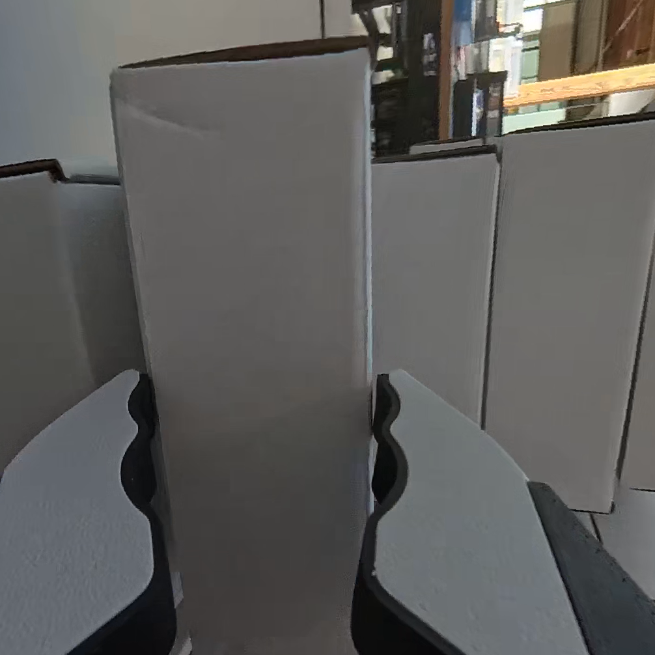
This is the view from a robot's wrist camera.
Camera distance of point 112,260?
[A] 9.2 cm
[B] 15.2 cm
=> [B]
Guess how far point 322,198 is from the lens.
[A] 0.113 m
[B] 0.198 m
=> [A]
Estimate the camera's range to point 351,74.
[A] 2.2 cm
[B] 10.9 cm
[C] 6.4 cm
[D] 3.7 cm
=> [B]
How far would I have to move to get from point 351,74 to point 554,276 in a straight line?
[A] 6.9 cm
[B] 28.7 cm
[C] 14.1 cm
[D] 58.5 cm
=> [C]
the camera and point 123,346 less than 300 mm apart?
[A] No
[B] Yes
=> [B]
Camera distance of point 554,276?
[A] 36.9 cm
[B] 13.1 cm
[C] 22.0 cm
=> [C]
